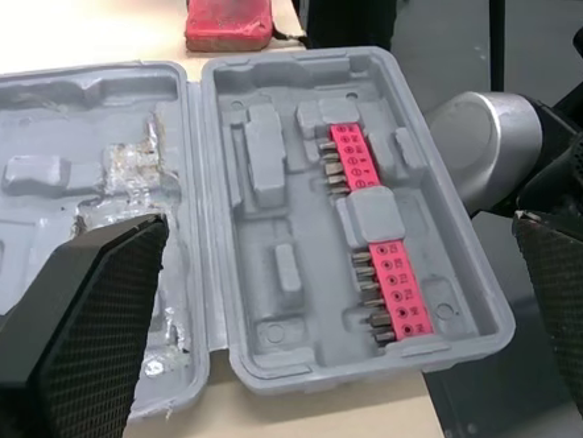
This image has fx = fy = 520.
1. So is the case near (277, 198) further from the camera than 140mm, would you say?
yes
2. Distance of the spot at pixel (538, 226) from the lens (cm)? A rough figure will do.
9
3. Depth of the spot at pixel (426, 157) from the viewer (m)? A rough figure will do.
0.27
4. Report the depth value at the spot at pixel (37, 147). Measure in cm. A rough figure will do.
28
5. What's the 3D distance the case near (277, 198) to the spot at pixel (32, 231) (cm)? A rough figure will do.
12
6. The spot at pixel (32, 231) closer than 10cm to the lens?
no
